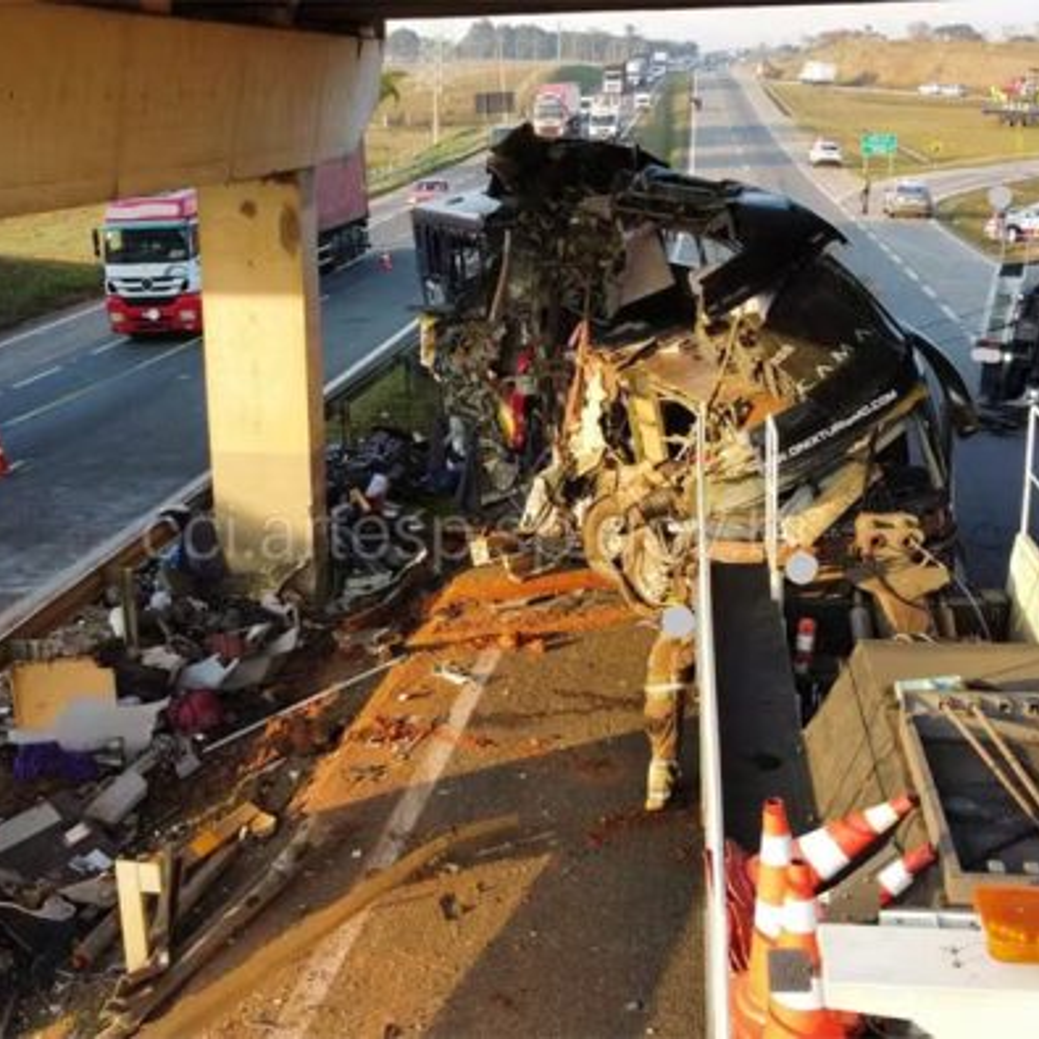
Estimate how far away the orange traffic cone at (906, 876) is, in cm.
447.3
